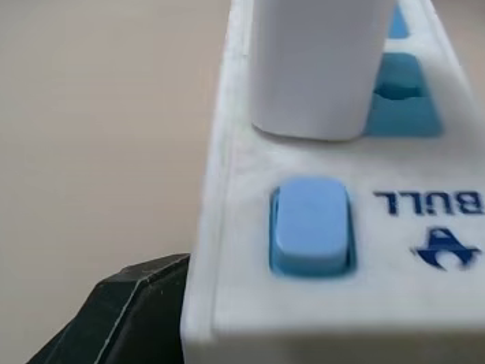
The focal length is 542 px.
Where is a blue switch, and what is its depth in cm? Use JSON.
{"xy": [311, 226], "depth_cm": 7.8}
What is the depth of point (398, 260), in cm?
7.8
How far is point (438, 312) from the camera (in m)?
0.07
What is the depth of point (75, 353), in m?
0.06
